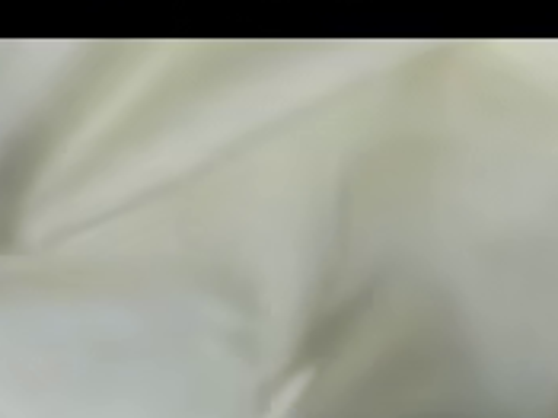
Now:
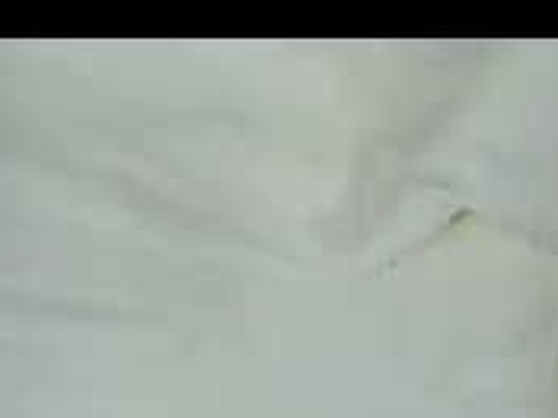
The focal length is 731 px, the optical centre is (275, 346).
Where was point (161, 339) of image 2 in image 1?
[69, 304]
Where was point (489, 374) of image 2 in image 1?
out of view
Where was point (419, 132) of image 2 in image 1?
out of view
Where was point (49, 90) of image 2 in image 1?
out of view
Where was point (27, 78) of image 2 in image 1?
out of view
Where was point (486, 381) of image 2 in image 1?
out of view
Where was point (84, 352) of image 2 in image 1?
out of view
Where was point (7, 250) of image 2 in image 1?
out of view
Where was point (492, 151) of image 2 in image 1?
out of view
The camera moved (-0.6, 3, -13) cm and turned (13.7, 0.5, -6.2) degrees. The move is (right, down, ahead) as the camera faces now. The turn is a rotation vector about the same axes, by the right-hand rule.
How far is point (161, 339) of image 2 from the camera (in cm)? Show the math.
In image 1: (69, 304)
Lens distortion: small
Corrected for the turn = (69, 304) rotated by (-13.7, -0.5, 6.2) degrees = (56, 457)
Parallax in y = 457 − 339 = 118 px
Pixels from centre = 457 − 346 = 111 px
Depth = (focal length × move down − pixels from centre × move ahead) / parallax = (731 × 3 − 111 × (-13)) / 118 = (2193 − (-1443)) / 118 = 3636 / 118 = 30.8 cm
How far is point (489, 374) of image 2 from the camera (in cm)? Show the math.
In image 1: out of view, so can't triangulate
Depth ≈ 28.9 cm
